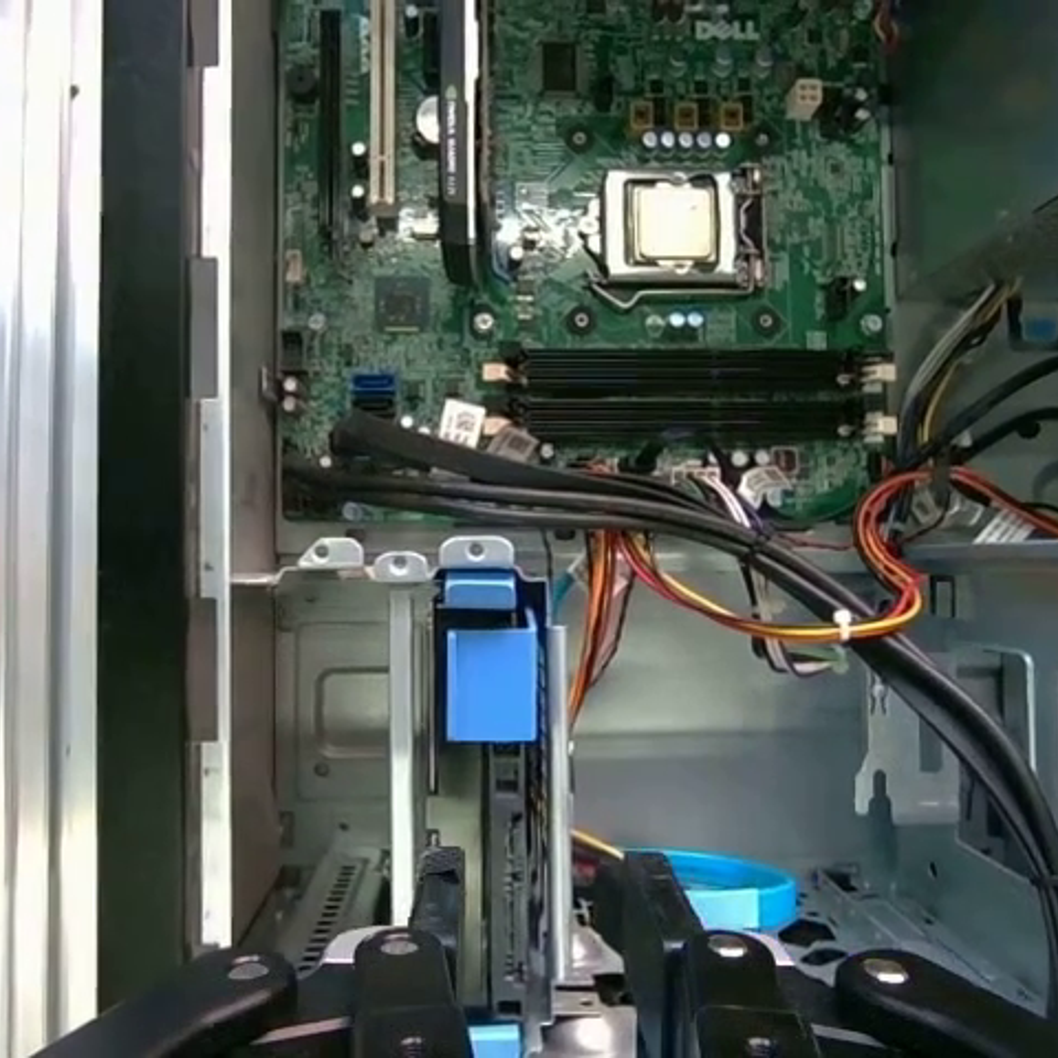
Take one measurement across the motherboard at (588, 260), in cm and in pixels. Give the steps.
Real size ≈ 24.4 cm
Endpoints: (281, 260), (884, 260)
Size in the image = 884 − 281 = 603 px
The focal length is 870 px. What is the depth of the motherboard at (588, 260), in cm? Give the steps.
Distance from the camera = focal length × real size ÷ size in the image = 870 × 24.4 ÷ 603 = 35.2 cm
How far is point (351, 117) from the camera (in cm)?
34.6
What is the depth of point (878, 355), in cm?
33.9
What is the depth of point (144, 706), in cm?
18.5
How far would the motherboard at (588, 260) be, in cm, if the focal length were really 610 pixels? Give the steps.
Distance from the camera = focal length × real size ÷ size in the image = 610 × 24.4 ÷ 603 = 24.7 cm
